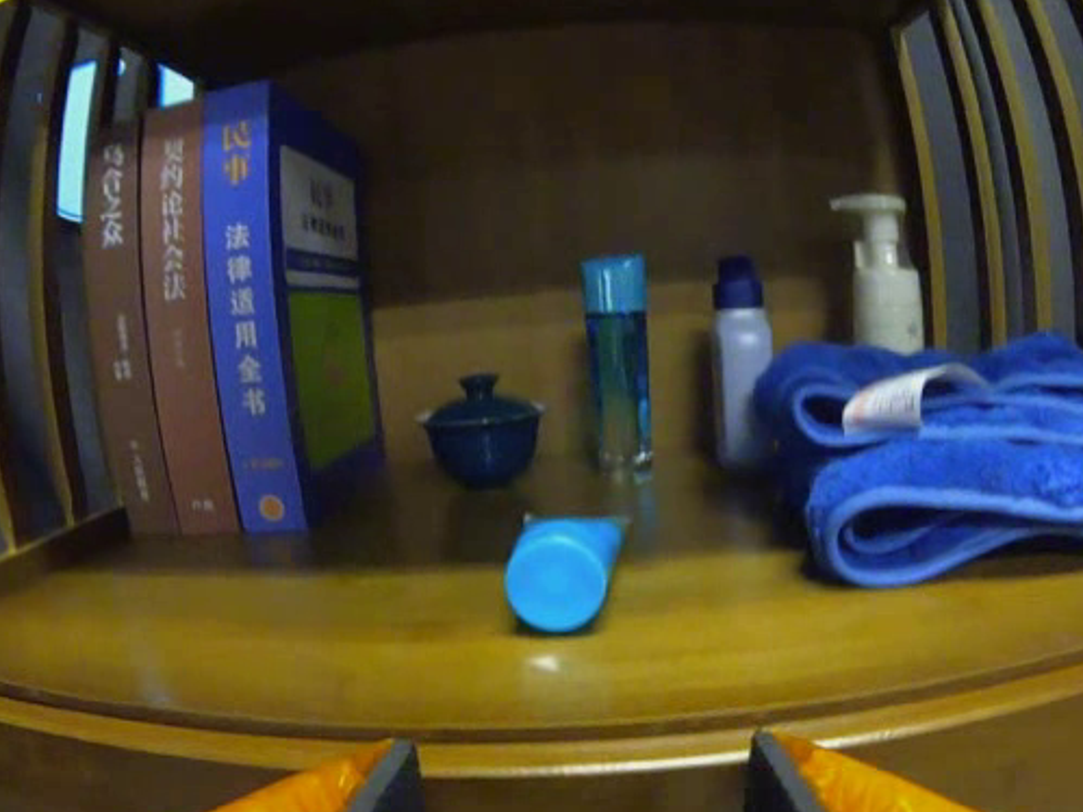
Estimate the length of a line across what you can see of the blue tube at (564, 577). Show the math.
Actual size ≈ 3.3 cm
Edge pixels: (504, 577), (610, 577)
Size in the image = 610 − 504 = 106 px
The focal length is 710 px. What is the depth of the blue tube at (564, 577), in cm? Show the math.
Distance = focal length × actual size / size in the image = 710 × 3.3 / 106 = 22.1 cm
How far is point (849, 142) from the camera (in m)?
0.449
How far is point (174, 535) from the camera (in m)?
0.336
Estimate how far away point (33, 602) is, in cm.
23.7
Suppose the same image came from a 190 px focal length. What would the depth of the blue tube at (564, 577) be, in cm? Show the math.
Distance = focal length × actual size / size in the image = 190 × 3.3 / 106 = 5.9 cm
